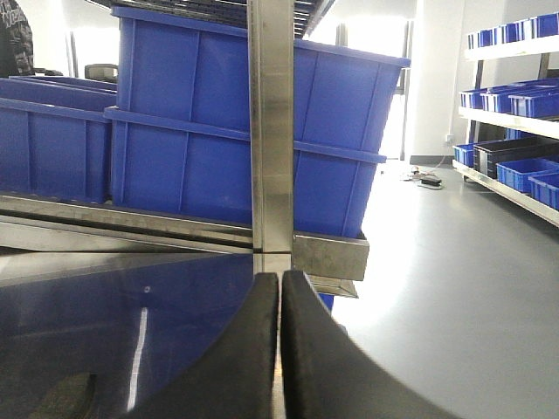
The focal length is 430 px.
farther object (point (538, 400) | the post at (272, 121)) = point (538, 400)
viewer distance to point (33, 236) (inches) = 26.3
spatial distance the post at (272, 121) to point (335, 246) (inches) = 9.4
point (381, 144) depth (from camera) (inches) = 27.8
